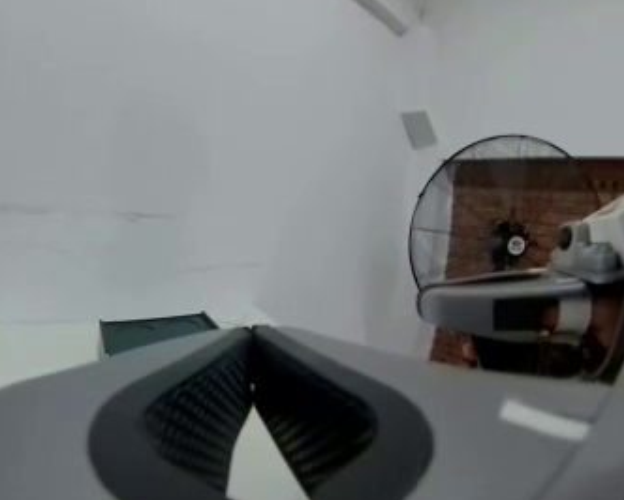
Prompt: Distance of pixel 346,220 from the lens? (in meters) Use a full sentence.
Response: Relative to the camera, pixel 346,220 sits at a depth of 1.190 m.

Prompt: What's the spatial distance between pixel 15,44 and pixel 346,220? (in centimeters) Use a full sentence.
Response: Pixel 15,44 and pixel 346,220 sit about 122.7 cm from each other.

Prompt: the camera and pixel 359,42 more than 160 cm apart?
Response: no

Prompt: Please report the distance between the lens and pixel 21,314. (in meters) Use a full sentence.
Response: The camera sees pixel 21,314 at a depth of 0.452 m.

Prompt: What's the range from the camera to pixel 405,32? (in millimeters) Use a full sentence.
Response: The distance from the camera to pixel 405,32 is 1345 mm.

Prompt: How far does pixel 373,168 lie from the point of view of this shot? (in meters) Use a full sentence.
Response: Relative to the camera, pixel 373,168 sits at a depth of 1.273 m.

